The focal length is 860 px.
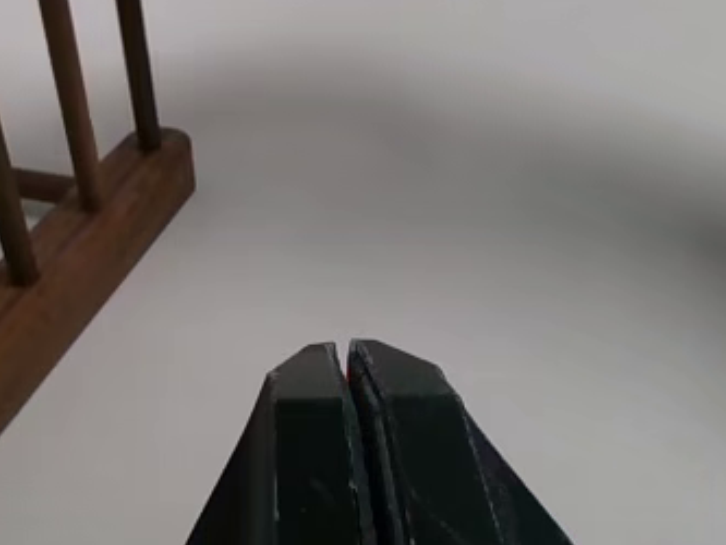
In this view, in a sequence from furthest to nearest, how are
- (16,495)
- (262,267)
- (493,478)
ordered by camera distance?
(262,267), (16,495), (493,478)

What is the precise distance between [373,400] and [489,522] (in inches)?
0.69

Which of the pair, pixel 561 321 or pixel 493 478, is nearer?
pixel 493 478

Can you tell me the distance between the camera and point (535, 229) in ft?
0.90

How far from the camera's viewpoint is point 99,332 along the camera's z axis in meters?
0.23

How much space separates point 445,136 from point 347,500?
0.26 meters

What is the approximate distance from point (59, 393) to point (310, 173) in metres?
0.12

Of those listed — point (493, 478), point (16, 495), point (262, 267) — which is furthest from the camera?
point (262, 267)

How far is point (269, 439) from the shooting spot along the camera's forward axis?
0.245 feet

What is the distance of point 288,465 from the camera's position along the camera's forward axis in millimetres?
71

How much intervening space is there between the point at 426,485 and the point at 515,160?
247 mm

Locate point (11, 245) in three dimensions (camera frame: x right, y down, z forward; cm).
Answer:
(-9.0, -0.7, 21.2)

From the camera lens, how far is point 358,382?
0.284 feet

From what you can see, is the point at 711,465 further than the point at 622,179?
No

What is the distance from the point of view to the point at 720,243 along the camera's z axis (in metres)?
0.27

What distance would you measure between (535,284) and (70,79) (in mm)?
140

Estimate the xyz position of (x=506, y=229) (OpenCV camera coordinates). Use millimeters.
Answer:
(43, -13, 273)

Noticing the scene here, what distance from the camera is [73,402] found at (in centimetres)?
20.9

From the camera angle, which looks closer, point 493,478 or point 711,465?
point 493,478

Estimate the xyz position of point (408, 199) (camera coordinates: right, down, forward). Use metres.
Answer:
(0.014, -0.024, 0.286)

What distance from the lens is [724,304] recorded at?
24.7 cm

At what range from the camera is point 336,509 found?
0.07 metres
